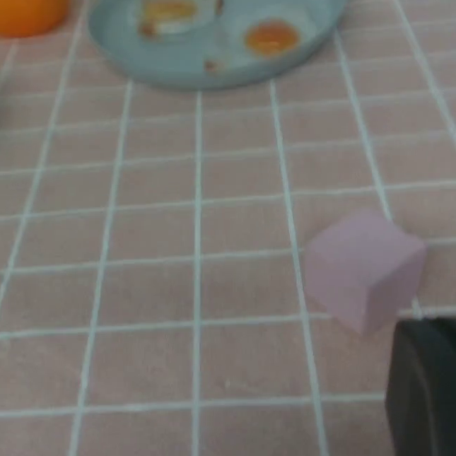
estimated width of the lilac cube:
2.0in.
